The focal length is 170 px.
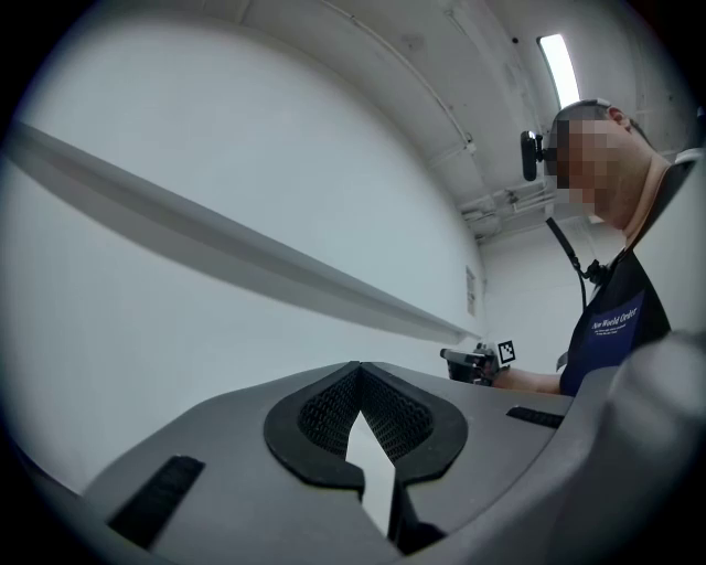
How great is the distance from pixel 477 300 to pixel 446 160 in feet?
6.117

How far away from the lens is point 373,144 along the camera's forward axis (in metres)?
1.019

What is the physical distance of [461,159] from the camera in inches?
58.43

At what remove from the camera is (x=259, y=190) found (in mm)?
511

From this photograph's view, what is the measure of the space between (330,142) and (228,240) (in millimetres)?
727

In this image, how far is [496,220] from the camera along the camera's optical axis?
6.811 ft

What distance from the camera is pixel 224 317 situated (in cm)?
52.3

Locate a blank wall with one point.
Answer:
[166, 330]

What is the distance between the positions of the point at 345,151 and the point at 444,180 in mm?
1651

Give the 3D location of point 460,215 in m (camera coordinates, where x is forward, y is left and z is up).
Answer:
(2.143, -1.545, 0.982)

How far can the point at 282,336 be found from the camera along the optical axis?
659 millimetres

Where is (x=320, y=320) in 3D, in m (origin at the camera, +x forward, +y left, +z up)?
(0.790, 0.174, -0.189)

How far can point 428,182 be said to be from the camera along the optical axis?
5.051 feet

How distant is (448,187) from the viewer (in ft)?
6.181

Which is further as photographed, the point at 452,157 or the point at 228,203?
the point at 452,157

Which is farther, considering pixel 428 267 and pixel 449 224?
pixel 449 224

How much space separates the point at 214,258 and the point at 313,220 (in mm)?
421

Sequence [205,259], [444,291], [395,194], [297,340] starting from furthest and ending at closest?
[444,291] → [395,194] → [297,340] → [205,259]
